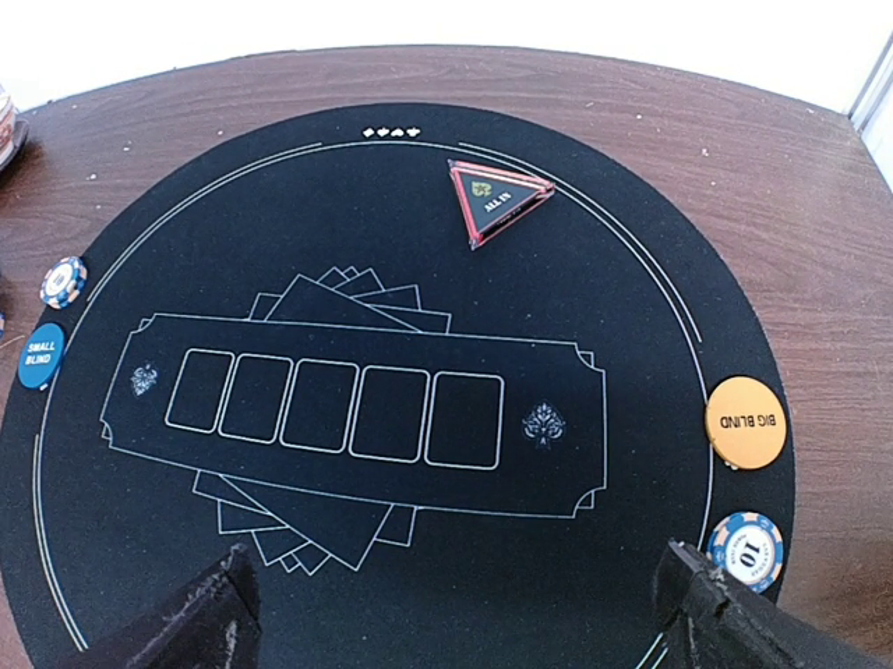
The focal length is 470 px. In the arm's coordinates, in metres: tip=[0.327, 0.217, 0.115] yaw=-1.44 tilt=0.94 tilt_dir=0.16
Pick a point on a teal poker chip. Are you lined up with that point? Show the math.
Teal poker chip: pixel (745, 547)
Going straight down, the gripper lands at: (472, 581)
Offset right in the image ≈ 0.126 m
Offset up in the image ≈ 0.001 m
Image right, in the arm's axes = (cos(yaw), sin(yaw)) = (cos(-1.44), sin(-1.44)) = (0.130, -0.991)
Image up, in the arm's axes = (-sin(yaw), cos(yaw)) = (0.991, 0.130)
Move = offset right × image right + offset up × image up = 0.126 × (0.130, -0.991) + 0.001 × (0.991, 0.130) = (0.017, -0.125) m
Target = tip + move = (0.327, 0.217) + (0.017, -0.125) = (0.344, 0.092) m
Length of the move = √(0.017² + (-0.125)²) = 0.126 m
Lined up (within 0.02 m)? 0.126 ≥ 0.02, so no
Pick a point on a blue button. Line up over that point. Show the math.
Blue button: pixel (45, 349)
Going straight down, the gripper lands at: (472, 581)
Offset right in the image ≈ -0.284 m
Offset up in the image ≈ 0.114 m
Image right, in the arm's axes = (cos(yaw), sin(yaw)) = (cos(-1.44), sin(-1.44)) = (0.130, -0.991)
Image up, in the arm's axes = (-sin(yaw), cos(yaw)) = (0.991, 0.130)
Move = offset right × image right + offset up × image up = -0.284 × (0.130, -0.991) + 0.114 × (0.991, 0.130) = (0.076, 0.296) m
Target = tip + move = (0.327, 0.217) + (0.076, 0.296) = (0.403, 0.513) m
Length of the move = √(0.076² + 0.296²) = 0.306 m
Lined up to begin with (within 0.02 m)? 0.306 ≥ 0.02, so no
